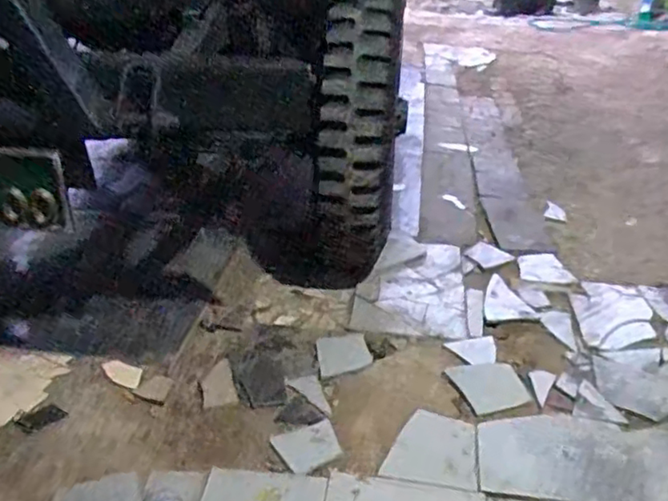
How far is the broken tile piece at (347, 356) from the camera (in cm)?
130.3
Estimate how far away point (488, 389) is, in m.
1.212
